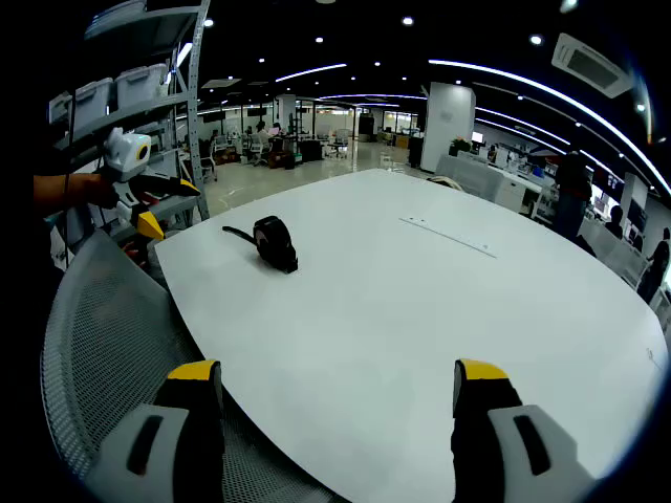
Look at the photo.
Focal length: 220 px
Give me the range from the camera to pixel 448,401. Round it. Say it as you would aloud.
twenty centimetres
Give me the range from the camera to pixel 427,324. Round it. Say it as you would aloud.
thirty centimetres
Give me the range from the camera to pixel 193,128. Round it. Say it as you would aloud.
seventy-two centimetres
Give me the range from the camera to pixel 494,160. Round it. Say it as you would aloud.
four hundred three centimetres
